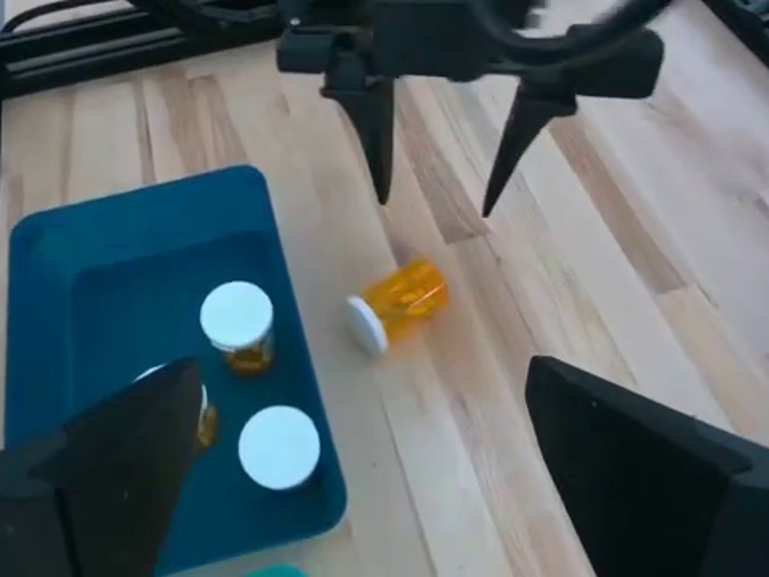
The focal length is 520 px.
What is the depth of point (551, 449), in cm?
9.8
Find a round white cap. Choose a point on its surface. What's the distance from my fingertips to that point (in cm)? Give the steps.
Where the fingertips would meet: at (362, 378), depth ≈ 10.9 cm
Round white cap: at (279, 441), depth ≈ 28.6 cm
Forward = object depth - fingertip depth = 28.6 - 10.9 = 17.7 cm
Right of the fingertips ≈ -2.9 cm
Down from the fingertips ≈ 6.5 cm
Distance = sqrt(forward^2 + right^2 + down^2) = sqrt(17.7^2 + (-2.9)^2 + 6.5^2) = 19.1 cm
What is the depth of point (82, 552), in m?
0.063
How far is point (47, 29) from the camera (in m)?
0.529
